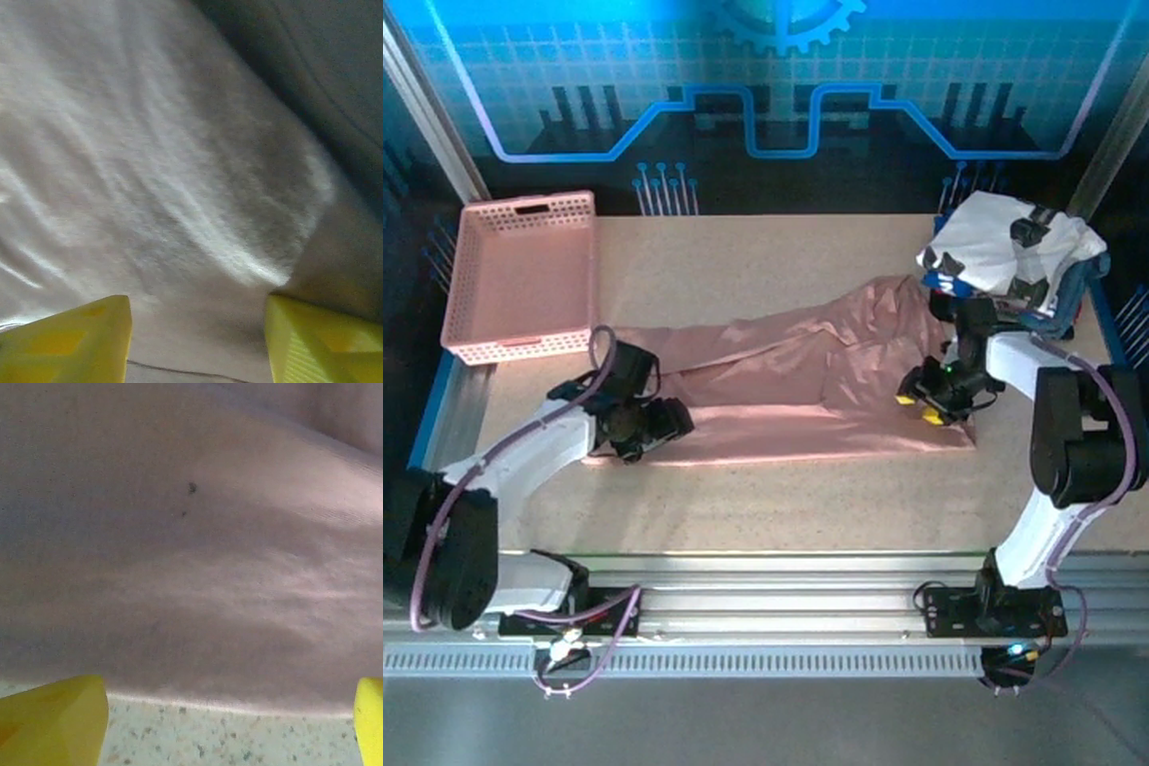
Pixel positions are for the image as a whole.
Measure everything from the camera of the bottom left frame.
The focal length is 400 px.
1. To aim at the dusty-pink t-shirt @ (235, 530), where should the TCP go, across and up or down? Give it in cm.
right: 0.1 cm / up: 1.8 cm
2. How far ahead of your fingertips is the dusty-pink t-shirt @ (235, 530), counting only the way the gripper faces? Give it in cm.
roughly 5.4 cm
